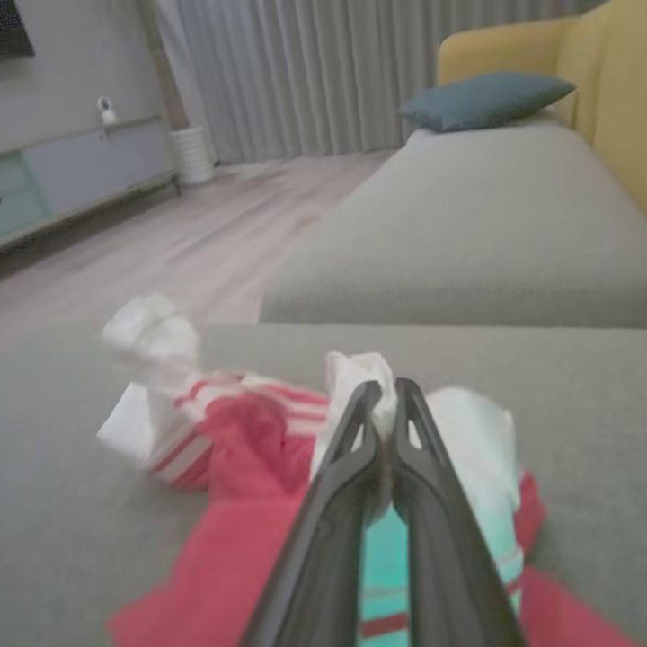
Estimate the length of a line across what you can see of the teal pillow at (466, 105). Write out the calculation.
Real size ≈ 52.1 cm
Opposite edges: (411, 120), (565, 81)
Size in the image = sqrt((565 - 411)^2 + (120 - 81)^2) = 159 px
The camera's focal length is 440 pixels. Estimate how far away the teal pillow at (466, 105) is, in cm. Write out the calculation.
Depth = focal length * real size / size in the image = 440 * 52.1 / 159 = 144.2 cm
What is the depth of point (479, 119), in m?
1.407
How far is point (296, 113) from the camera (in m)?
3.512
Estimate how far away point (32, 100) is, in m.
2.280
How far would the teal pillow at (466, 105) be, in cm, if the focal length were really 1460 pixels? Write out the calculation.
Depth = focal length * real size / size in the image = 1460 * 52.1 / 159 = 478.4 cm
